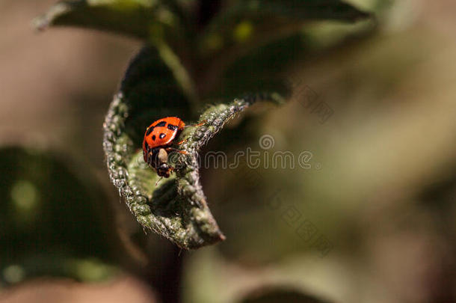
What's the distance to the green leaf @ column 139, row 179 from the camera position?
about 81 millimetres

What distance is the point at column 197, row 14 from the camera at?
about 100 millimetres

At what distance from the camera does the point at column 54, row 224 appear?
about 107 millimetres

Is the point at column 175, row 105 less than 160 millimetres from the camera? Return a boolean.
true

